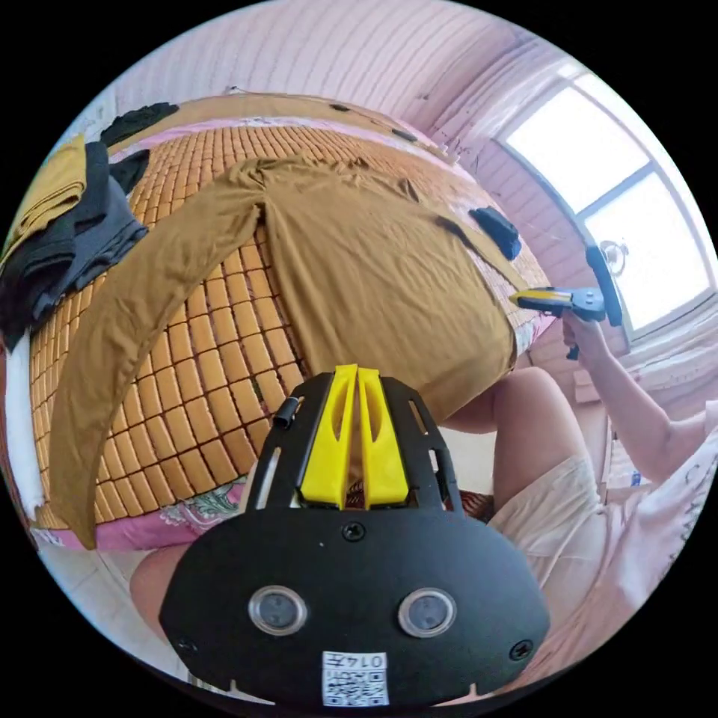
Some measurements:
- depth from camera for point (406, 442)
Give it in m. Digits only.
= 0.076
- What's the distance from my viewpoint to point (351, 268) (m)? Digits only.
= 0.241
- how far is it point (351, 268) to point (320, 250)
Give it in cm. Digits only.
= 4.4
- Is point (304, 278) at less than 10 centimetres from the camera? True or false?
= False.
